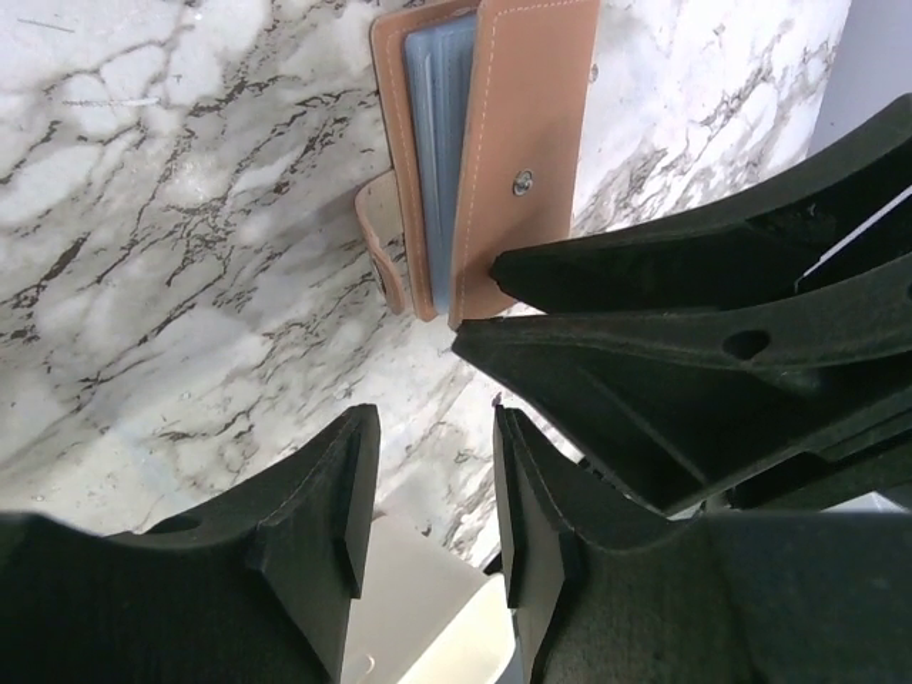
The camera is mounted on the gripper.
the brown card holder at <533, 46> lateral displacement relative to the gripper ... 2.7 cm to the right.
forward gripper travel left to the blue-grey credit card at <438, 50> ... 8.2 cm.
